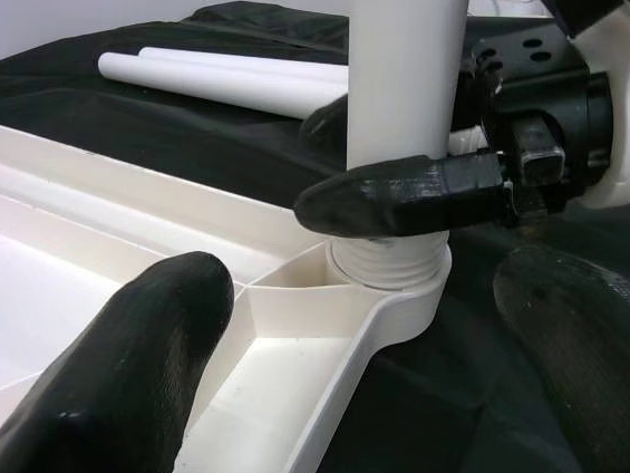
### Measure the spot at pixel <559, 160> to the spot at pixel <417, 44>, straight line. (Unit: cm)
5.5 cm

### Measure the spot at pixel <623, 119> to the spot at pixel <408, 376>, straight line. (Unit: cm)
12.5 cm

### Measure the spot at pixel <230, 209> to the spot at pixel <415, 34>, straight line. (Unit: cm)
14.0 cm

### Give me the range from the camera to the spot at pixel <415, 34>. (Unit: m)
0.139 m

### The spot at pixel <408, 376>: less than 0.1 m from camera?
No

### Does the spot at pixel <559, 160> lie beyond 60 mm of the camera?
Yes

